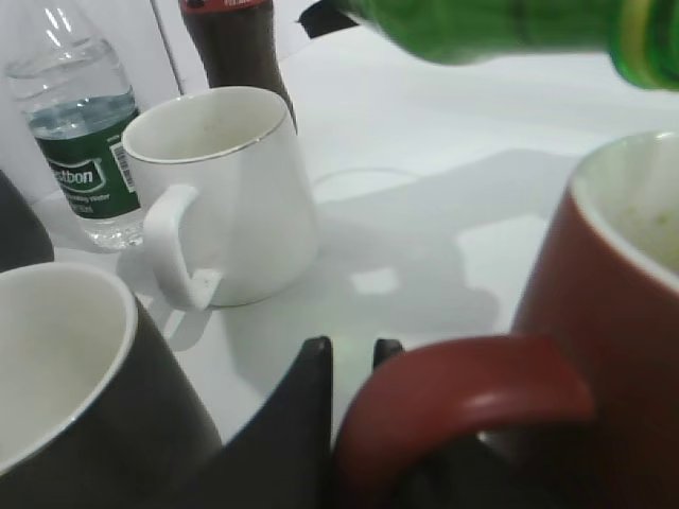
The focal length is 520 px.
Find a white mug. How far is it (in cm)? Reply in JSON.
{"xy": [223, 190], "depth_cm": 23.5}
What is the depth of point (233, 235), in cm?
24.8
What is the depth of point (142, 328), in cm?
15.2
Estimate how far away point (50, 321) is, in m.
0.183
